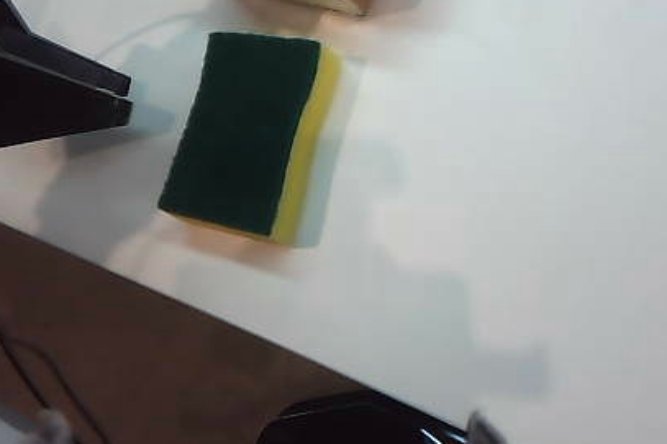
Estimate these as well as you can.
<question>Quick check: the sponge at (240, 172) wider than 40 millimeters? Write 1 for yes and 0 for no.</question>
<answer>1</answer>
<question>What does the sponge at (240, 172) measure lengthwise?</question>
<answer>102 millimeters</answer>
